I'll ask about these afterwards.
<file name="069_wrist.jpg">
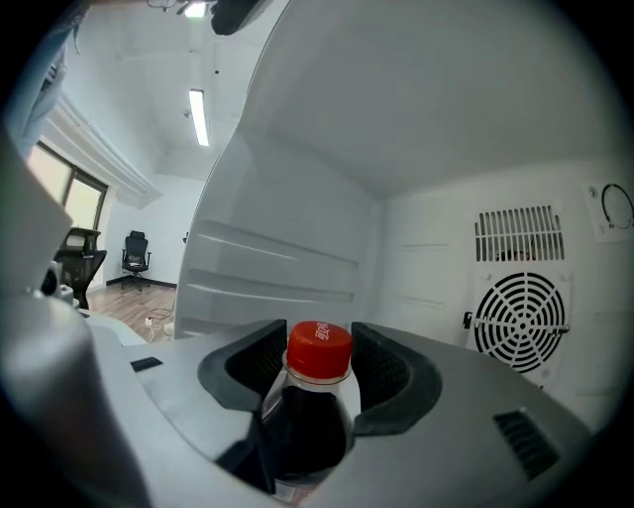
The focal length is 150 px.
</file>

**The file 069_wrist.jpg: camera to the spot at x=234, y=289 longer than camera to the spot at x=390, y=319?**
No.

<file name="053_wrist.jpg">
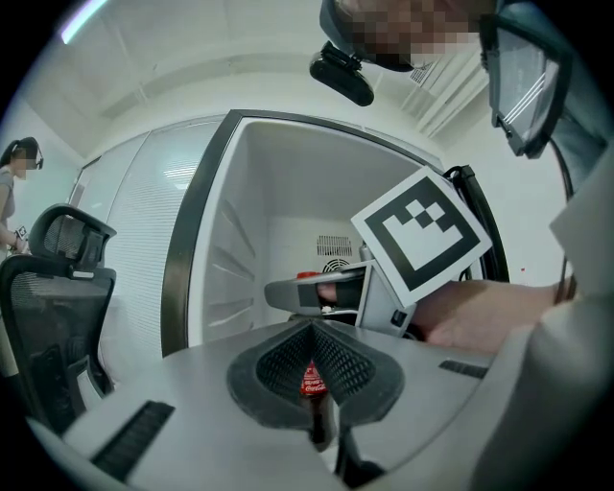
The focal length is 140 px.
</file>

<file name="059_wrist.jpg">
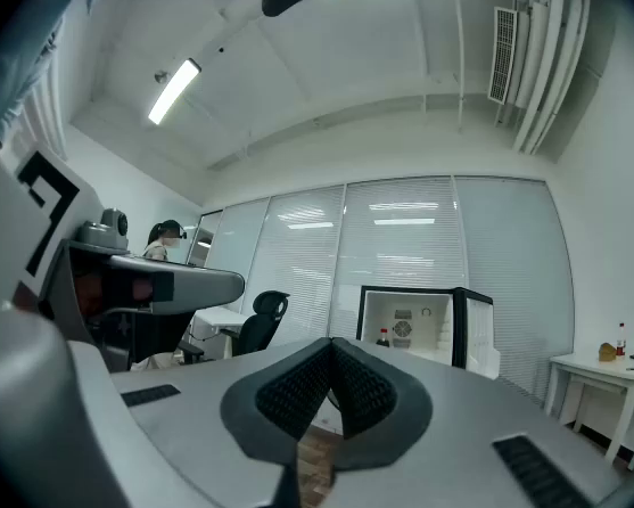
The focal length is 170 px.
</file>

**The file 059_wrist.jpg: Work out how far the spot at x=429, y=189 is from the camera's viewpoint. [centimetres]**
135.8 cm.

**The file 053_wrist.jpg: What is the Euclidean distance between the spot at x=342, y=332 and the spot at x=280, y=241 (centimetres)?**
25.2 cm.

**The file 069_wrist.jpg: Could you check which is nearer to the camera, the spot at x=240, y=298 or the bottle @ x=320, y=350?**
The bottle @ x=320, y=350.

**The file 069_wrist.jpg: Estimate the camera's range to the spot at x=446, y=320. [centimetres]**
11.2 cm.

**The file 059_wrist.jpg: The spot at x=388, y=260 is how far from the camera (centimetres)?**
136.7 cm.

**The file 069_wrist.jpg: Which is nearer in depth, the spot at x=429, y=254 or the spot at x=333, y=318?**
The spot at x=429, y=254.

